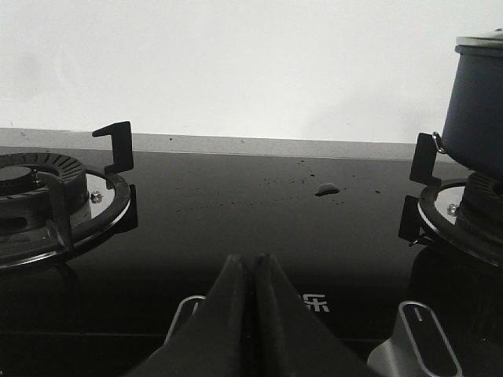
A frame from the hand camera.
side-to-side offset of the pot located at (475, 106) from fingertips
Give it in mm. No need to be exact.

161 right

How far above or below the gripper's pointing line does the pot located at (475, 106) sit in the in-hand camera? Give it in mm. No need to be exact.

19 up

Along the gripper's pointing direction, how far is the fingertip plane from the pot located at (475, 106)? Give it in mm. No need to be exact. Digits only.

176

